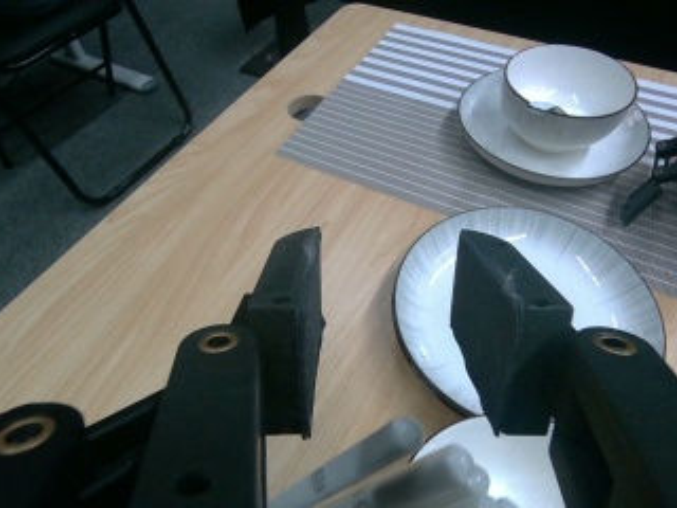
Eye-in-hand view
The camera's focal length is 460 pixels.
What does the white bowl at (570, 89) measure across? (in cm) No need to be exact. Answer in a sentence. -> I'd say 11cm.
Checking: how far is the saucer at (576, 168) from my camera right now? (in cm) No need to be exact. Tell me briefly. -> Roughly 43cm from the viewpoint.
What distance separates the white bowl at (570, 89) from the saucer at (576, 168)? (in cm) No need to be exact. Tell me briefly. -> Estimated: 8cm.
